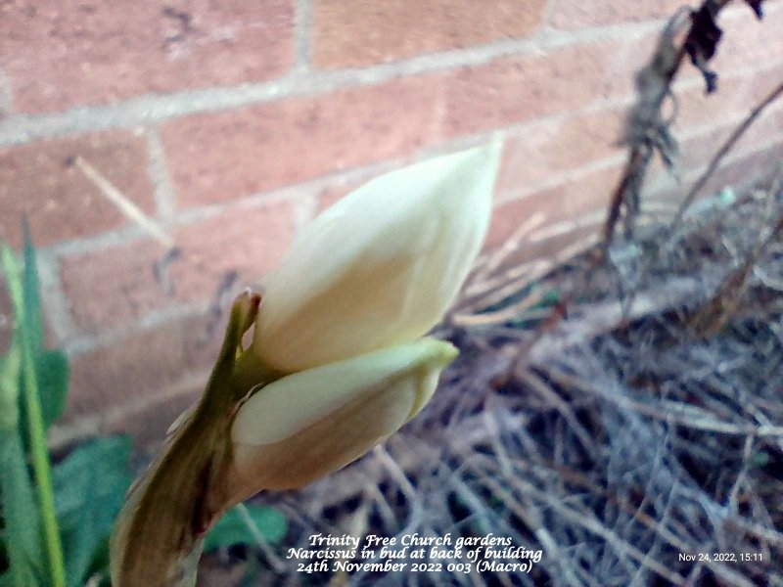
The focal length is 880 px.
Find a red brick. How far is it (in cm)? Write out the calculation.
Position in the image: (299, 138)
Edges: (170, 167), (438, 107)
Span in the image = sqrt((438 - 170)^2 + (167 - 107)^2) = 275 px
Real span ≈ 20.0 cm
Depth = focal length * real span / span in the image = 880 * 20.0 / 275 = 64.0 cm
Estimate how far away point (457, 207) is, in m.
0.328
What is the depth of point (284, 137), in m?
0.633
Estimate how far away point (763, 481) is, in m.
0.742
